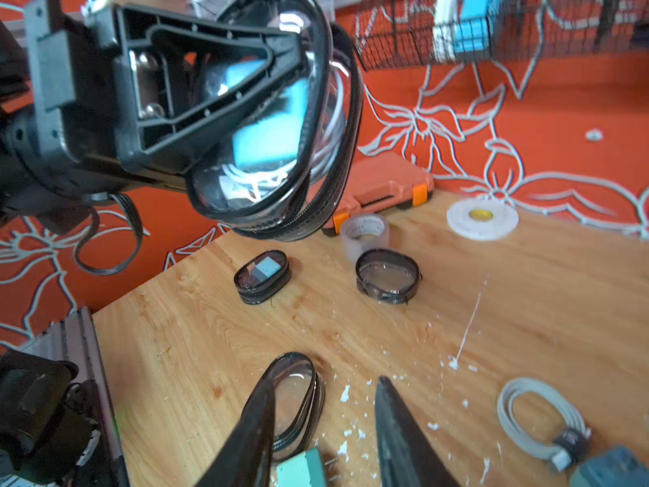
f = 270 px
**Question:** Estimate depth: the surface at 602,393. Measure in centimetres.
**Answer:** Maybe 29.1 centimetres.

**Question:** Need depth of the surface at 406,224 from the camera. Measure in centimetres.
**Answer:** Roughly 58.0 centimetres.

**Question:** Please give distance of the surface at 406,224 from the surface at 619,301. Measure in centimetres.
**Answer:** My estimate is 32.9 centimetres.

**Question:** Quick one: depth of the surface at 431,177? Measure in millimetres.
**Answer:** Looks like 602 millimetres.

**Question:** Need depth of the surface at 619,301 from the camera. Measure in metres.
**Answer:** Close to 0.363 metres.

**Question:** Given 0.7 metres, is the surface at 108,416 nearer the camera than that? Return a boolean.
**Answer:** True

